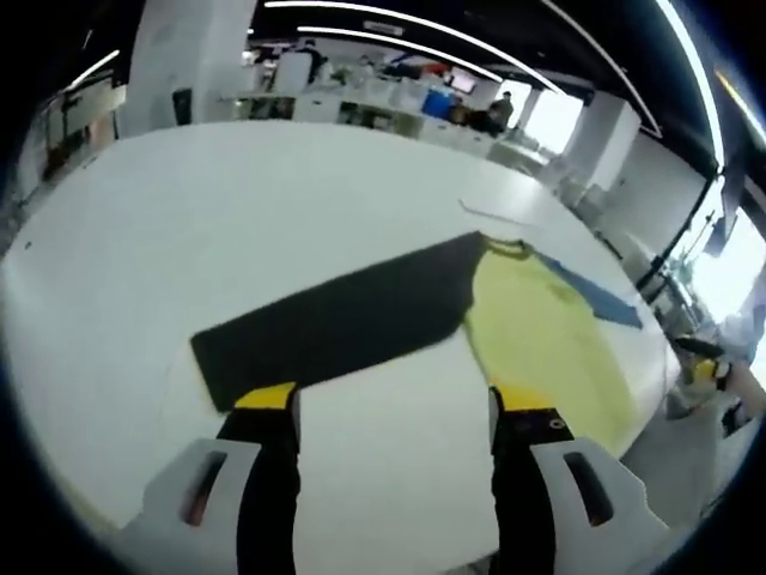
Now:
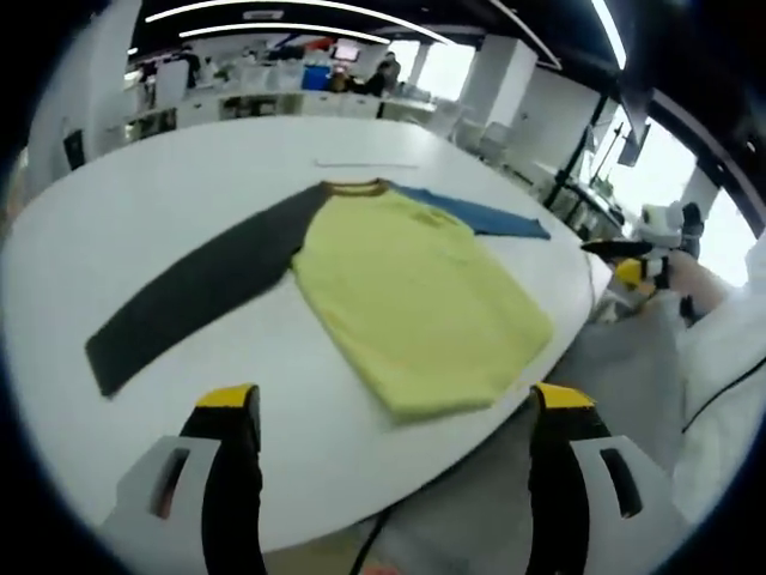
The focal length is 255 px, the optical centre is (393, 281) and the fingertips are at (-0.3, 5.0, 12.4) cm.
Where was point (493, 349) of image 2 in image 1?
[595, 427]
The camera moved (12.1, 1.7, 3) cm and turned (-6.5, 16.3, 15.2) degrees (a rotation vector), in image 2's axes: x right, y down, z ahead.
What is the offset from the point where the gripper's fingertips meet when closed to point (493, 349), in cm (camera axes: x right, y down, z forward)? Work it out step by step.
In image 1: (595, 427)
Lens distortion: too large to triangulate
Depth by eye ≈ 27.3 cm
Right of the camera ≈ 11.7 cm
Down from the camera ≈ 7.9 cm
From the fingertips = (right, down, depth) − fingertips = (11.7, 7.9, 27.3) − (-0.3, 5.0, 12.4) = (12.0, 2.9, 14.9) cm
Between the fingers? no
